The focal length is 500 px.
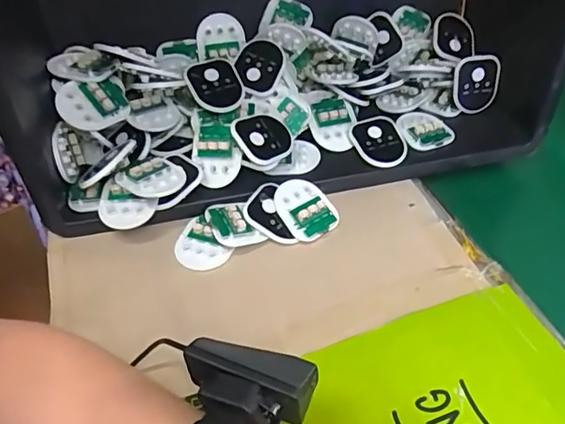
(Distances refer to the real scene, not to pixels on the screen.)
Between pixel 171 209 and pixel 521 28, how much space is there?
0.380 metres

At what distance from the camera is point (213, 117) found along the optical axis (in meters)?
0.479

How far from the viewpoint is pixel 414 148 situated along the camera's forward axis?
49.8 centimetres

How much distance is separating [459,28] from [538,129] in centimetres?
15.3

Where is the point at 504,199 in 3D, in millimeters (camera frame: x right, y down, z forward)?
(254, -14, 562)

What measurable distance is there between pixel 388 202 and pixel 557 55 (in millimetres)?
201

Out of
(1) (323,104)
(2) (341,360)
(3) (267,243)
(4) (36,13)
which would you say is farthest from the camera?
(4) (36,13)

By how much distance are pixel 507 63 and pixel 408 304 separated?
30.1 cm

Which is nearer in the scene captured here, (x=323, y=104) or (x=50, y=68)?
(x=50, y=68)

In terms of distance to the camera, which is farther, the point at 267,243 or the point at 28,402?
the point at 267,243

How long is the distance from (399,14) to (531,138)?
199mm

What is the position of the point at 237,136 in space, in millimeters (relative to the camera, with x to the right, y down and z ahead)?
(-40, -68, 449)

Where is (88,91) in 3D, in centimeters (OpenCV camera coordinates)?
(-16.9, -10.5, 44.7)

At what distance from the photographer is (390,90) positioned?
55.2 cm

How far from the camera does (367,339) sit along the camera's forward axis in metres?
0.362

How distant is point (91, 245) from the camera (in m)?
0.441

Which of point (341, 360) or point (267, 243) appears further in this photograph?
point (267, 243)

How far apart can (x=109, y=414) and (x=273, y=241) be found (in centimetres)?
20.2

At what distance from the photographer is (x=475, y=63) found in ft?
1.692

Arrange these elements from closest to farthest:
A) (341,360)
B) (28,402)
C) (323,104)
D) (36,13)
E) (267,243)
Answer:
(28,402), (341,360), (267,243), (323,104), (36,13)

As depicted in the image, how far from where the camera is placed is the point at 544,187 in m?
0.575

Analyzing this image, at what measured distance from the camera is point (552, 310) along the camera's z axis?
0.600 m

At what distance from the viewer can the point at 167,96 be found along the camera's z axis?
49.3 centimetres
